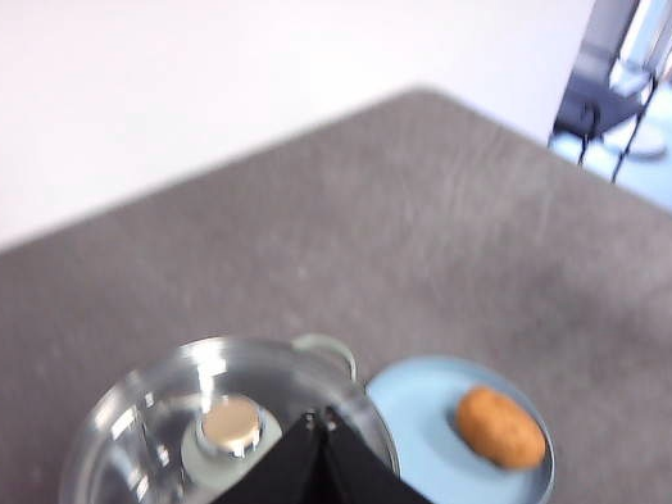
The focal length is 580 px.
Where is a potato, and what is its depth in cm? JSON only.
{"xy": [500, 427], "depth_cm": 57.0}
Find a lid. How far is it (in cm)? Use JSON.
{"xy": [158, 425], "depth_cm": 47.5}
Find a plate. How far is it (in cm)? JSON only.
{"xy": [425, 412], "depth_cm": 63.5}
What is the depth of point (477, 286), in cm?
78.5
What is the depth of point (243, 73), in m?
0.89
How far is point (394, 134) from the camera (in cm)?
104.8
